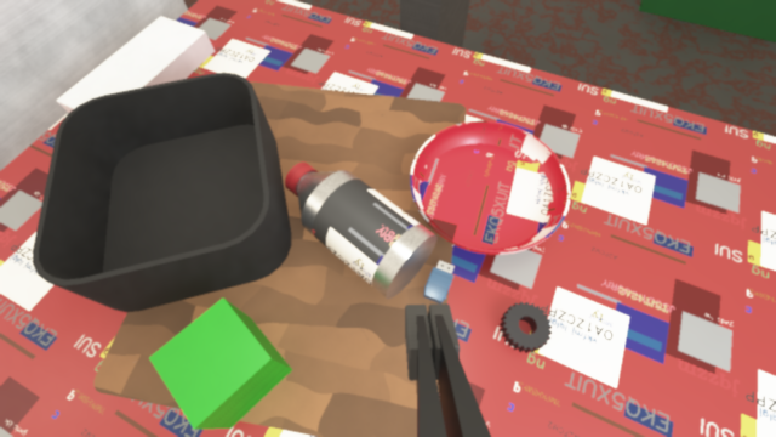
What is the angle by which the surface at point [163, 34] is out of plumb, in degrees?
90°
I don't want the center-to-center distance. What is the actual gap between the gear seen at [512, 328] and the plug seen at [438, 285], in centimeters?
4.8 cm
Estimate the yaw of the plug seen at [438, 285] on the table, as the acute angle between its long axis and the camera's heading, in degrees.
27°
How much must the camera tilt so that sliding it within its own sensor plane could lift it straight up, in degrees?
61°
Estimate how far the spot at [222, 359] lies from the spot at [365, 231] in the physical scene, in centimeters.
13.0 cm
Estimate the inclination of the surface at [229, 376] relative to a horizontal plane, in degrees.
0°
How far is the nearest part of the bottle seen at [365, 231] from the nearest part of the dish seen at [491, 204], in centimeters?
1.1 cm
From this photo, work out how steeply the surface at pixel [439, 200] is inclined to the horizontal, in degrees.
0°
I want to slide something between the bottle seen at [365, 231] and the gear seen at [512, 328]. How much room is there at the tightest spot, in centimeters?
7.7 cm
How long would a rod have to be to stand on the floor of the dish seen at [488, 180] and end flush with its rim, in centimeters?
2.0 cm
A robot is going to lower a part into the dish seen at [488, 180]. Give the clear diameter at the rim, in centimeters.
14.2 cm
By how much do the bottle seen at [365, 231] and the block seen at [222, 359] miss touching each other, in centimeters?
8.2 cm
